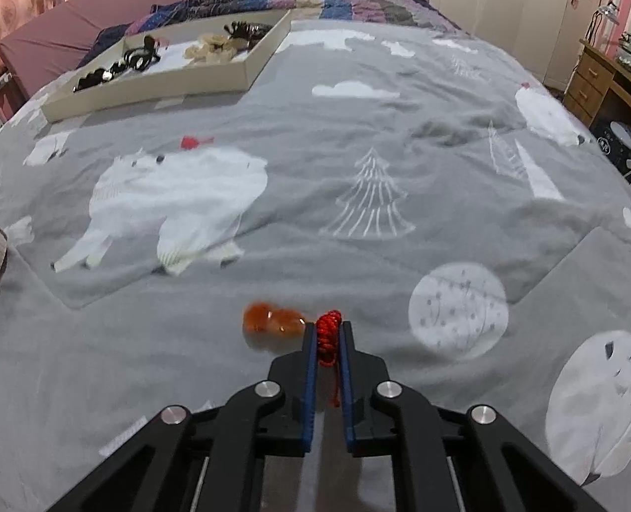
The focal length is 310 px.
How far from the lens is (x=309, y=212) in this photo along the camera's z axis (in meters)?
0.180

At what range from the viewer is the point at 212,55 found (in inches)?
11.88

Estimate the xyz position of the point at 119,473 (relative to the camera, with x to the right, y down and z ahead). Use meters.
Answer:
(-0.040, 0.044, 0.041)

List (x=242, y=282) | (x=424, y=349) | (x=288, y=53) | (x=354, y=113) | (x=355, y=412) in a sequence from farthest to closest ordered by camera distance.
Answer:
1. (x=288, y=53)
2. (x=354, y=113)
3. (x=242, y=282)
4. (x=424, y=349)
5. (x=355, y=412)

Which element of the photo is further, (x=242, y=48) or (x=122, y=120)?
(x=242, y=48)

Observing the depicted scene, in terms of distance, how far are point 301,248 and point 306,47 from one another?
0.317 metres

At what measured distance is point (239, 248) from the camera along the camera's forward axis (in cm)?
16.8

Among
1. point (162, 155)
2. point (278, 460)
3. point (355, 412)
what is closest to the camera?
point (355, 412)

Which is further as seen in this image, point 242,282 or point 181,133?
point 181,133

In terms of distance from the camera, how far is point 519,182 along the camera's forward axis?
0.196 meters

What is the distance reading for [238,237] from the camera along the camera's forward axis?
17.2 cm

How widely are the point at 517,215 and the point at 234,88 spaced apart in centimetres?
27.5

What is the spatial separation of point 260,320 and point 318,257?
1.84 inches

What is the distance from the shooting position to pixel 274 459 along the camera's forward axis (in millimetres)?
110

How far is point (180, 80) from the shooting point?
10.02 inches

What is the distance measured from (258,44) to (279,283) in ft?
0.874

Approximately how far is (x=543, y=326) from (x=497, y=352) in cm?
3.8

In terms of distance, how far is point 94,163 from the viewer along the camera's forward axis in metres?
0.221

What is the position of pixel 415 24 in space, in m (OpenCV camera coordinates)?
(0.452, -1.070, 1.062)

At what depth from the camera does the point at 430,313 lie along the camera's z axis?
14.4cm

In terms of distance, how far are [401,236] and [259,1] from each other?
1.853 m

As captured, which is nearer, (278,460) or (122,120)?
(278,460)

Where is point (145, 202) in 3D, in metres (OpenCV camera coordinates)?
(-0.119, -0.037, 0.189)
